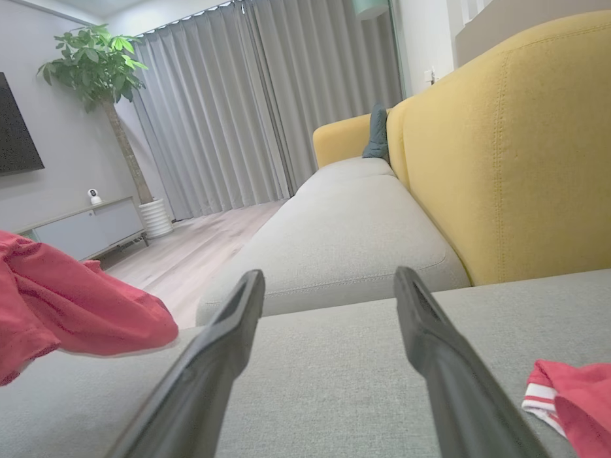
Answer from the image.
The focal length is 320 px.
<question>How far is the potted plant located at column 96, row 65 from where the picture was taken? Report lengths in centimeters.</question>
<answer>297.1</answer>
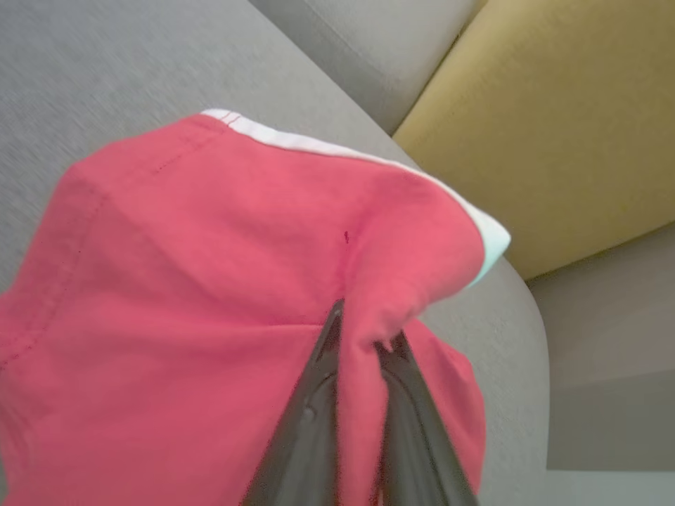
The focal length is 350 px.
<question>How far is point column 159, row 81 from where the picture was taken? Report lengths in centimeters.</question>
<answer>23.2</answer>
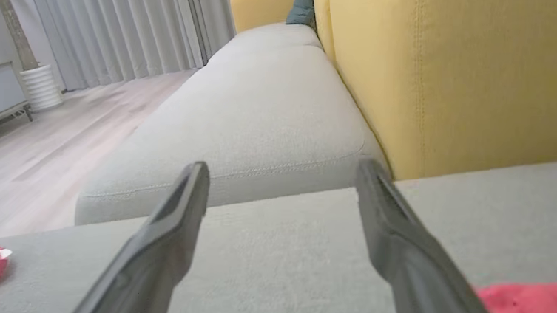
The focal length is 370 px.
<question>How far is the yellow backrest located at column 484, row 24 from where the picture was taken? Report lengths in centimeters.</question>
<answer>42.5</answer>
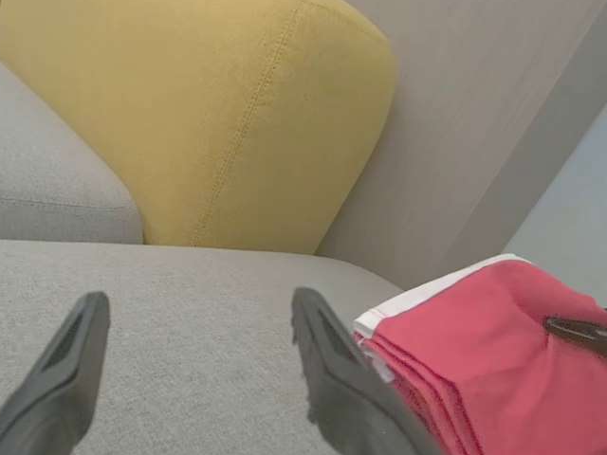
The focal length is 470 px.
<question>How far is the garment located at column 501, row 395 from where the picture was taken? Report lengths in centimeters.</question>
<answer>31.2</answer>
